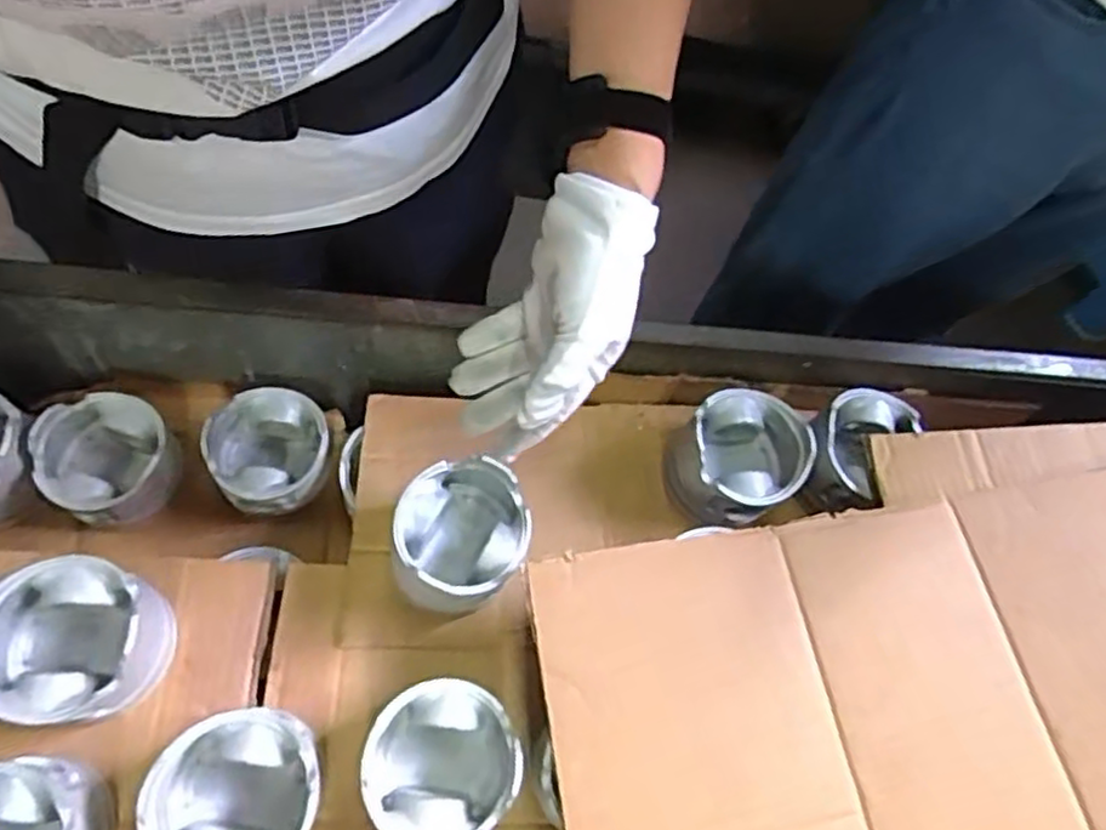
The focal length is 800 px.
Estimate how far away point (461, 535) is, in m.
0.54
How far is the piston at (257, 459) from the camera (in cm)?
67.0
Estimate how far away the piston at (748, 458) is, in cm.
63.5
